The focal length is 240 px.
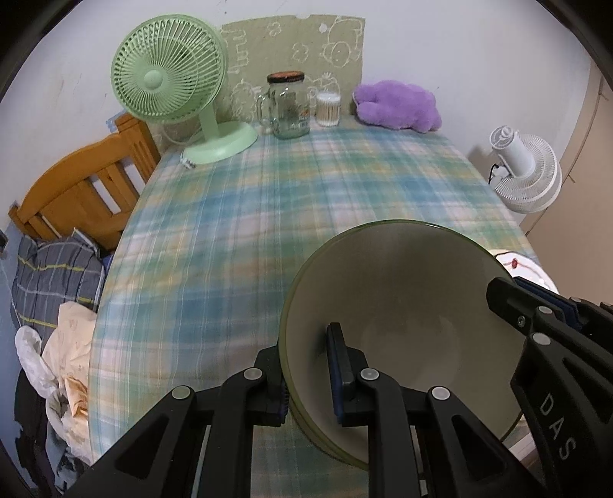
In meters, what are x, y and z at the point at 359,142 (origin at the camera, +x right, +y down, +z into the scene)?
(0.102, -0.253, 0.423)

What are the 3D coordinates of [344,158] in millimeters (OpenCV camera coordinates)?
(65, -196, 389)

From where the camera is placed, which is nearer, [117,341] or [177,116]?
[117,341]

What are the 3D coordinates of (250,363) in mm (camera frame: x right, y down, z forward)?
(-56, 93, 210)

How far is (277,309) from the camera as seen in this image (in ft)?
0.787

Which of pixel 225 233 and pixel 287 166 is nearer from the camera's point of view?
pixel 225 233

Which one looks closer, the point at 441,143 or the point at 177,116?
the point at 177,116

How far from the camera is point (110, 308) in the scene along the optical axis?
0.239 metres

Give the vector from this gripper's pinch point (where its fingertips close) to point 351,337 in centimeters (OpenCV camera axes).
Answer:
(2.6, 0.8, 0.6)

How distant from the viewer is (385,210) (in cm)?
31.4

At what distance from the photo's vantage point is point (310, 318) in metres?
0.111

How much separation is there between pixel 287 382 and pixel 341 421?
0.023m

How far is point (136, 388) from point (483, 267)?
335 millimetres

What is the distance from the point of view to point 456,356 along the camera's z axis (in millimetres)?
120

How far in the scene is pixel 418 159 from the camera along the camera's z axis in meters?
0.394

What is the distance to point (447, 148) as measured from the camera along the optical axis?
0.429 meters

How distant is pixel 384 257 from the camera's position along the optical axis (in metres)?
0.136

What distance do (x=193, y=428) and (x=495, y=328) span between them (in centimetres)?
15.3

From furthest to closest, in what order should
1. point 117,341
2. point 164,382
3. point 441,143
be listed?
point 441,143, point 117,341, point 164,382

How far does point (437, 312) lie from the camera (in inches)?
5.41

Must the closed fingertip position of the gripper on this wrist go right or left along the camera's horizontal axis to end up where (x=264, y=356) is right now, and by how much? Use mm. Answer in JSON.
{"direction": "left", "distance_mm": 18}

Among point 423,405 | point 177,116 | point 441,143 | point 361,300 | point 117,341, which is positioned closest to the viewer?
point 423,405

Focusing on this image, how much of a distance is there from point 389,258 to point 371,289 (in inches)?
0.85

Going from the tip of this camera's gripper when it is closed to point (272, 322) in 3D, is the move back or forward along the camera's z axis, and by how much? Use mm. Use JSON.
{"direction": "forward", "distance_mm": 102}

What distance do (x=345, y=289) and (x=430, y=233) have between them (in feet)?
0.201

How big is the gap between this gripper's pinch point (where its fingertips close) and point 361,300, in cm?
3.7

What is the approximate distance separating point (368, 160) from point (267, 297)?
0.304 m
